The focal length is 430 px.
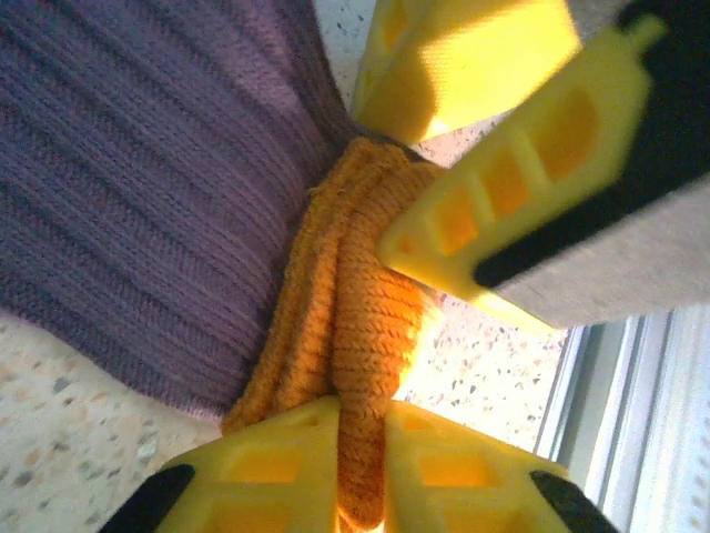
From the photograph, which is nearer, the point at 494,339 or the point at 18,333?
the point at 18,333

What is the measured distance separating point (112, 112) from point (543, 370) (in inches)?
6.29

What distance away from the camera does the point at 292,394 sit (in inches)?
3.41

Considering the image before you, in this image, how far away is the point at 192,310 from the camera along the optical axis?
86 millimetres

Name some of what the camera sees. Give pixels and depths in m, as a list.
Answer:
- orange cuff (355, 289): 0.090 m
- purple knit (144, 167): 0.082 m

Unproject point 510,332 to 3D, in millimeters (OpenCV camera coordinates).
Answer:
(56, 24, 154)

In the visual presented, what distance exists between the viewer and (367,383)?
84 mm

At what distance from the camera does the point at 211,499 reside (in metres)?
0.057

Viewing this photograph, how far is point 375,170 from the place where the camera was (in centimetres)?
10.0

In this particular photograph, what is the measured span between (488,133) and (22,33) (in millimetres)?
81

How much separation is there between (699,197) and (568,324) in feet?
0.139

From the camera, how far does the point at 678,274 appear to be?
62 mm

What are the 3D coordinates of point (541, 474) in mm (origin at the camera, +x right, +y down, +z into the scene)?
(26, 30, 61)

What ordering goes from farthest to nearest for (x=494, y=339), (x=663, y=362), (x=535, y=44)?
1. (x=663, y=362)
2. (x=494, y=339)
3. (x=535, y=44)

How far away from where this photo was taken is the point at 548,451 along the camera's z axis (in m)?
0.176

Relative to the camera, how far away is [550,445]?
17.7 centimetres

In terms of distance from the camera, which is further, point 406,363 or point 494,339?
point 494,339

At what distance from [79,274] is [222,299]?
0.085 ft
